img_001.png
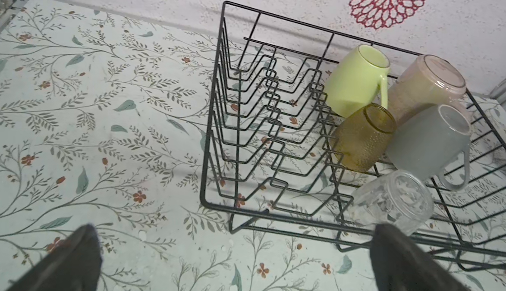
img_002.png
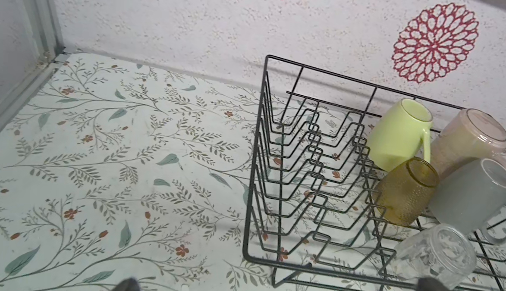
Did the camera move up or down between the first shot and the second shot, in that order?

up

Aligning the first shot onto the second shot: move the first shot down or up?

down

